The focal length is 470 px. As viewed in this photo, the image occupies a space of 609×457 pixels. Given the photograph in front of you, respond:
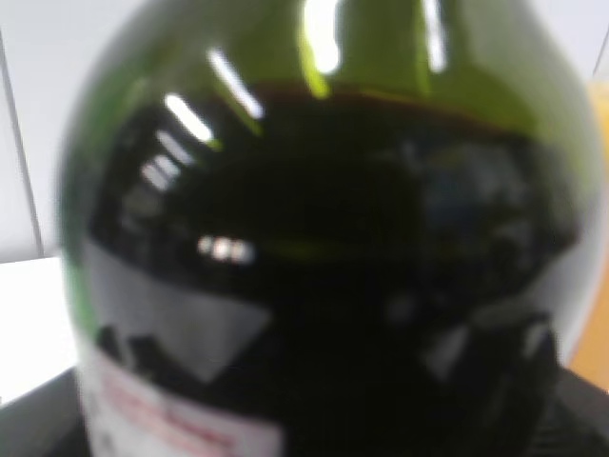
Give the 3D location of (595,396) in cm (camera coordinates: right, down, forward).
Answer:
(4.9, 3.1, 8.0)

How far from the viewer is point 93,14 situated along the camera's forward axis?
24.2 centimetres

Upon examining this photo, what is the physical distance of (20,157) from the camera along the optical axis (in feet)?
0.836

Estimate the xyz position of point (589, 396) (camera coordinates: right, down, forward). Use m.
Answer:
(0.048, 0.031, 0.080)

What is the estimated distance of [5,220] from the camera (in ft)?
0.863

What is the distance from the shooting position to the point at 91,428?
0.243 ft

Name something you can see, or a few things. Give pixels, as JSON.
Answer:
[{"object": "bottle", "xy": [324, 237]}]

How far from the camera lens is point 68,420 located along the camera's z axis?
0.069 m

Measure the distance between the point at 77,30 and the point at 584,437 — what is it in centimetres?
26.7

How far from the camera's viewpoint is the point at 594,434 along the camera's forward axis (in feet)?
0.221

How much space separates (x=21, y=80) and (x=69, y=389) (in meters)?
0.216

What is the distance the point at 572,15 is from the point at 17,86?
0.391 metres

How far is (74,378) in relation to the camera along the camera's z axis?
3.22 inches

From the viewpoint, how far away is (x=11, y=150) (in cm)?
25.1
